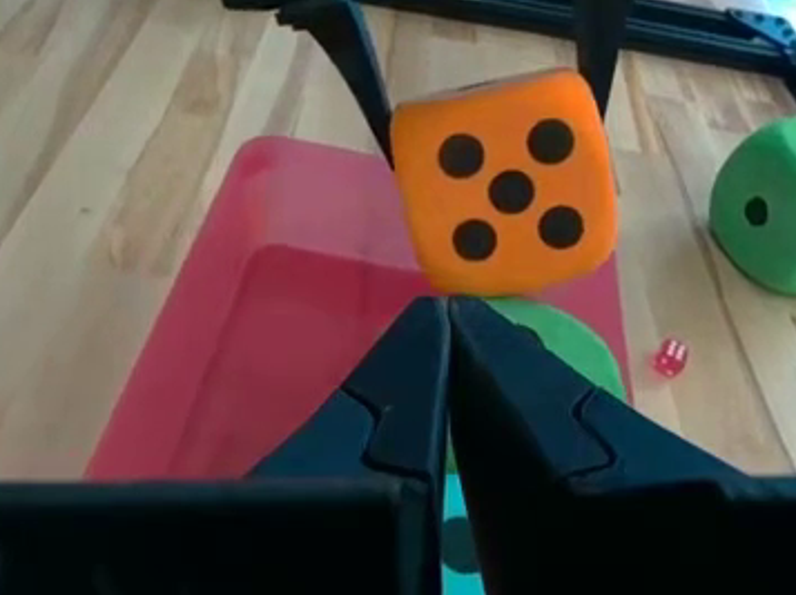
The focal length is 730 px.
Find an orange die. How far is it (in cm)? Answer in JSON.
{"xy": [500, 141], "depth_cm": 26.3}
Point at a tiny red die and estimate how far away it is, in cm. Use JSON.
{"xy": [670, 359], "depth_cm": 37.2}
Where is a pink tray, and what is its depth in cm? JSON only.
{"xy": [297, 281], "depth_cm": 38.1}
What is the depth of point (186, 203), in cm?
41.2
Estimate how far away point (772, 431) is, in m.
0.358
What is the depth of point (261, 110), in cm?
48.8
